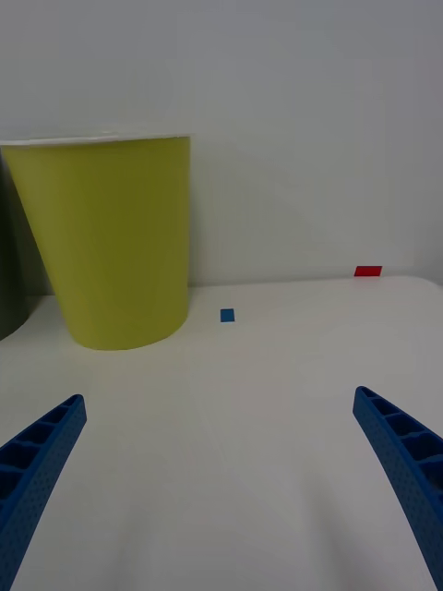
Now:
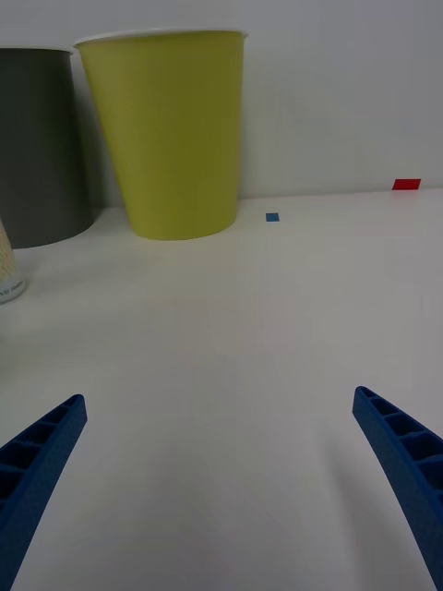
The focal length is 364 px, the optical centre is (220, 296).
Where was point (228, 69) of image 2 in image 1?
[171, 174]
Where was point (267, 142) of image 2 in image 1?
[221, 230]
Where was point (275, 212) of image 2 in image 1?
[230, 308]
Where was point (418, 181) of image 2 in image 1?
[379, 268]
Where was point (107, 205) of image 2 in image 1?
[48, 293]
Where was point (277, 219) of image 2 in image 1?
[232, 318]
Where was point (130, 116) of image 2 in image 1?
[60, 224]
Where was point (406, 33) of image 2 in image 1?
[357, 132]
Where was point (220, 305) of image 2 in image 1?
[155, 463]
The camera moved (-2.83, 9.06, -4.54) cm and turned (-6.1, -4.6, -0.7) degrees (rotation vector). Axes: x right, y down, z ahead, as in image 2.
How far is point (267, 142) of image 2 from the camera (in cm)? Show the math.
Match in image 1: (221, 230)
Lens distortion: small
Without the rotation = (221, 230) rotated by (6.1, 4.6, 0.7) degrees = (252, 189)
Disparity in y = 189 − 142 = 47 px
Pixels from centre = 189 − 296 = -107 px
Depth = (focal length × move down − pixels from centre × move ahead) / disparity = (364 × 9.06 − (-107) × (-4.54)) / 47 = (3297.84 − 485.78) / 47 = 2812.06 / 47 = 59.8 cm
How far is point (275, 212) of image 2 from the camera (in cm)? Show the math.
Match in image 1: (230, 308)
Lens distortion: small
Without the rotation = (230, 308) rotated by (6.1, 4.6, 0.7) degrees = (260, 269)
Disparity in y = 269 − 212 = 57 px
Pixels from centre = 269 − 296 = -27 px
Depth = (focal length × move down − pixels from centre × move ahead) / disparity = (364 × 9.06 − (-27) × (-4.54)) / 57 = (3297.84 − 122.58) / 57 = 3175.26 / 57 = 55.7 cm
